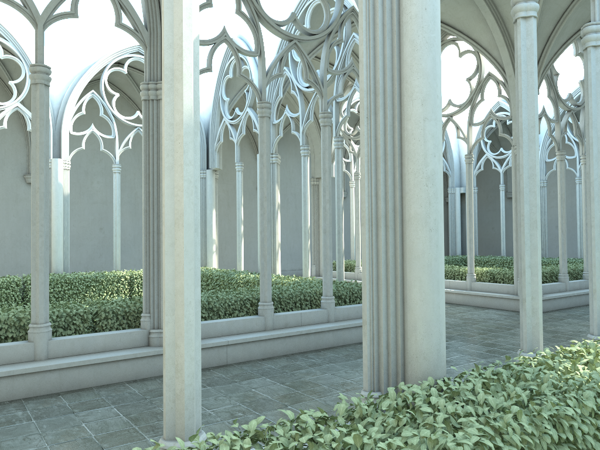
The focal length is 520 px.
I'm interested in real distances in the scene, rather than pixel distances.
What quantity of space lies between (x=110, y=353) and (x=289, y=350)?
2744mm

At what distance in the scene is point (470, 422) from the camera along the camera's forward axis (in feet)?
8.58

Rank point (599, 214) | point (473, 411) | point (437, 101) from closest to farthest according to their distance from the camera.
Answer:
point (473, 411) < point (437, 101) < point (599, 214)

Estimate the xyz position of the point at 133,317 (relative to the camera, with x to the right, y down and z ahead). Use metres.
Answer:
(-2.43, 1.35, 7.56)

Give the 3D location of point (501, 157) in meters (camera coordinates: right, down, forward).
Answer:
(8.87, -2.98, 22.84)

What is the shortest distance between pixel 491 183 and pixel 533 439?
1067 inches

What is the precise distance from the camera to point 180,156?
2737 millimetres

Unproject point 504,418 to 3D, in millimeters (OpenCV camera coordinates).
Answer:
(1043, 986, 2646)

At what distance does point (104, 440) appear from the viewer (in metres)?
4.78

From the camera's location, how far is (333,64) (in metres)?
16.7

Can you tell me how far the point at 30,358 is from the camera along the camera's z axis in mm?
6403

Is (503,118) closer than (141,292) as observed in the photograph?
Yes

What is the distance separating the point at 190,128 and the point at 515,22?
3557 millimetres

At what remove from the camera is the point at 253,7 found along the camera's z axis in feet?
27.8

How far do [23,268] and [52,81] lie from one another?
6.62 m

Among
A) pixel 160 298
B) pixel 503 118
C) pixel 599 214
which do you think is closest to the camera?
pixel 599 214

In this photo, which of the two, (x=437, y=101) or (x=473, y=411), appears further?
(x=437, y=101)

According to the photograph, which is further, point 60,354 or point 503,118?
point 503,118

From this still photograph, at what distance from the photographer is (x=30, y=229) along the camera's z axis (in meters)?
17.8

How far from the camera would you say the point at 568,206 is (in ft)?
80.8

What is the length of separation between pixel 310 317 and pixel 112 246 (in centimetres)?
1275

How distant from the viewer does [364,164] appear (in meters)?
3.56

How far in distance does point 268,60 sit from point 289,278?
6578 millimetres
